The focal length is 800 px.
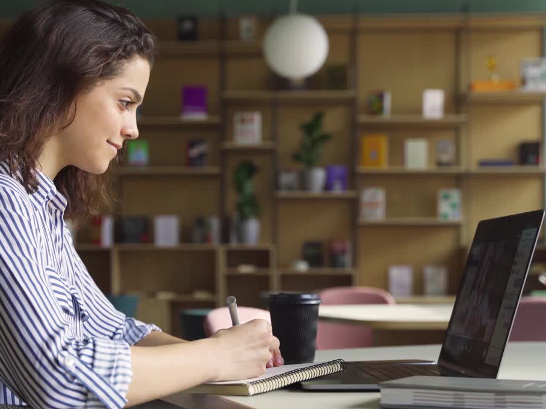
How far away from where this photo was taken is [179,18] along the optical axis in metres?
6.28

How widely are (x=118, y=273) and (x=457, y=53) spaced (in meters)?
3.24

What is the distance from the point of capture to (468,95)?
20.2 ft

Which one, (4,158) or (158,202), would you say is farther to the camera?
(158,202)

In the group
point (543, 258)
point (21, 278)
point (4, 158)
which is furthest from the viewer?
point (543, 258)

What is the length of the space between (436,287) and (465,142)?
1179mm

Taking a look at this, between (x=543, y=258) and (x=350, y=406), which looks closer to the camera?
(x=350, y=406)

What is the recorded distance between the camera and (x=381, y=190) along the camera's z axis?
620 centimetres

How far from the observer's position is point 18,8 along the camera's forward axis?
258 inches

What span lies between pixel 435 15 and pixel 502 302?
5444mm

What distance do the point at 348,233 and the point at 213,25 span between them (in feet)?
6.62

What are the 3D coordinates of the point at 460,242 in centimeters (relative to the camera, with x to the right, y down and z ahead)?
(148, 30, 636)

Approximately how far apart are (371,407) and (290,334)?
1.34 feet

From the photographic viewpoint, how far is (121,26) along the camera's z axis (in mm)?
1292

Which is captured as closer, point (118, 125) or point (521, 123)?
point (118, 125)

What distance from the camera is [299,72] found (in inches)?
197

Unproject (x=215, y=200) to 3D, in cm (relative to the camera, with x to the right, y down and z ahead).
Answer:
(-47, -3, 642)

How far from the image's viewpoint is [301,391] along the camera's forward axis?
3.82 ft

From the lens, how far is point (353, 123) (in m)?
6.40

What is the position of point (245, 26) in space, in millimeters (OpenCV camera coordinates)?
(-215, -1412, 6319)

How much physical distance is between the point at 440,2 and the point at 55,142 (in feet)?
18.8

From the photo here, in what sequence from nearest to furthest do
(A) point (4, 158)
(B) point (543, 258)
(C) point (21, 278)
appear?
1. (C) point (21, 278)
2. (A) point (4, 158)
3. (B) point (543, 258)

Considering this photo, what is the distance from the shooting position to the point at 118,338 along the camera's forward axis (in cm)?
149
